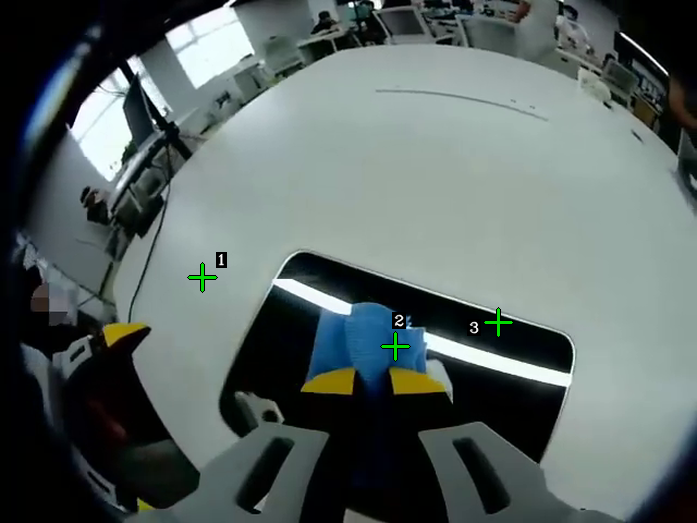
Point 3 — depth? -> about 12.2 cm
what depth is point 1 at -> about 20.5 cm
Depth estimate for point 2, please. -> about 11.1 cm
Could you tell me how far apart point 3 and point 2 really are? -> about 6.9 cm
